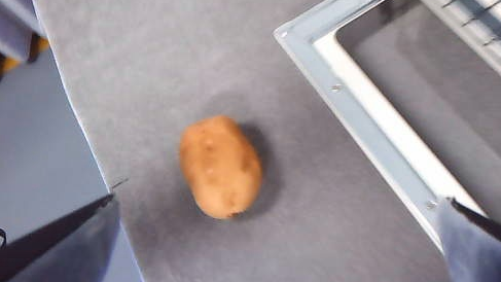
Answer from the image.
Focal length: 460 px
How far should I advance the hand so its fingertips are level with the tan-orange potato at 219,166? About 22.0 centimeters.
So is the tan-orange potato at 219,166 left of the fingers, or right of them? Left.
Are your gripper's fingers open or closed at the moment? They are open, with one at each side of the view.
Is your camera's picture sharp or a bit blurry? A bit blurry.
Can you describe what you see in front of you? I'm looking down at a grey surface with an orange-brown potato resting on it. To the right is a metal-framed fixture with a recessed grey area and some thin wire bars near the top corner. Parts of my gripper show at the lower left and lower right edges.
